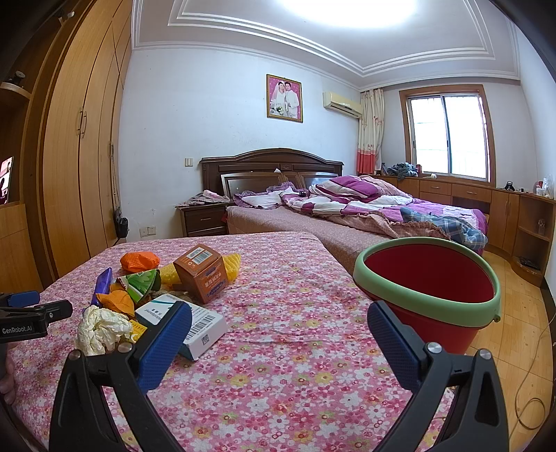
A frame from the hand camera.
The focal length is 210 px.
Ranking the point at (211,402) and the point at (261,152) by distance from the camera, which comes out farther?
Answer: The point at (261,152), by depth.
How long would a straight line from the point at (431,102) to the point at (357,170) be (meters)?
Answer: ~2.0 meters
Can you tell if the point at (302,183) is more than 5 meters away from the camera?
Answer: No
